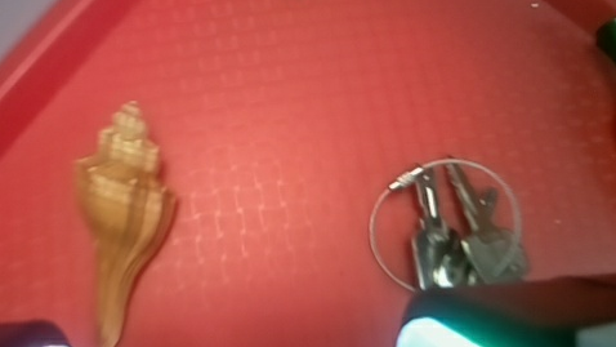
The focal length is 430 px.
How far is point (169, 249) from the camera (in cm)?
15.8
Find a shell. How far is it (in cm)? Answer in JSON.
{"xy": [126, 205], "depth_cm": 13.7}
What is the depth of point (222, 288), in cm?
15.6
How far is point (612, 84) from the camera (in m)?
0.17
